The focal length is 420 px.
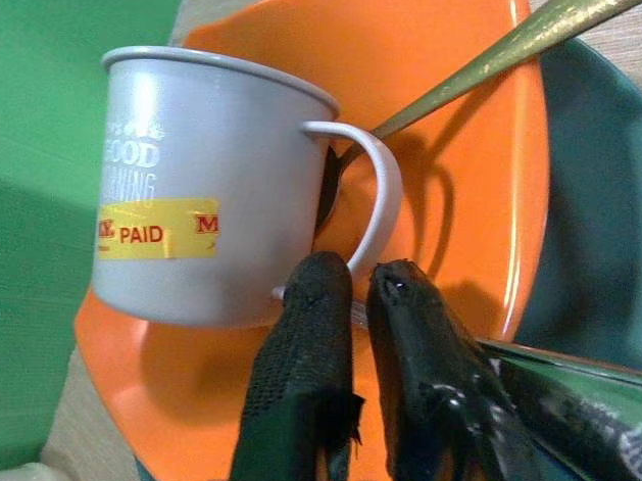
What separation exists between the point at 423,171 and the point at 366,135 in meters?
0.024

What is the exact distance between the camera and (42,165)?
281 millimetres

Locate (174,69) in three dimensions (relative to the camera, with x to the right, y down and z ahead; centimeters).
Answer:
(-3.9, -4.6, 11.1)

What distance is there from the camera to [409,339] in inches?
2.67

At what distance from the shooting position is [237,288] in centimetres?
12.1

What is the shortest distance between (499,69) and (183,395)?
0.160m

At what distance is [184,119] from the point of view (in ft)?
0.369

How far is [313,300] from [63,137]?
289mm

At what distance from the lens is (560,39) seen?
0.090 metres

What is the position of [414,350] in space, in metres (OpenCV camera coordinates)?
(0.015, 0.017, 0.066)

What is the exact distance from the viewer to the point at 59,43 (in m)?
0.281

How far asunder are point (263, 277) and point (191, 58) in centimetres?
6.3

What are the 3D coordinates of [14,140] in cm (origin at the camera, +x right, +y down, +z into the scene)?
(-19.7, -6.5, 26.8)

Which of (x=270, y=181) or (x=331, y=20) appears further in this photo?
(x=331, y=20)

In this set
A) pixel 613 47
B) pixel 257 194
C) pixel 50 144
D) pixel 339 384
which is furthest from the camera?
pixel 50 144

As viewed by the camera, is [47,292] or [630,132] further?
[47,292]

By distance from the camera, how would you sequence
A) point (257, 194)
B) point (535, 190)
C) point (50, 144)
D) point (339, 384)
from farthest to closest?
point (50, 144), point (257, 194), point (535, 190), point (339, 384)

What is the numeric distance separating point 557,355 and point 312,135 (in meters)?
0.090

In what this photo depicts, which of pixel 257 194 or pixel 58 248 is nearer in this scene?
pixel 257 194

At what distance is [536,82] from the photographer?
9.6 centimetres

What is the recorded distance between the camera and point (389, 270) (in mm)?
91

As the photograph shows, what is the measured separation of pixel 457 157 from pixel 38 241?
0.286m

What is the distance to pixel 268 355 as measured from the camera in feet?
0.213
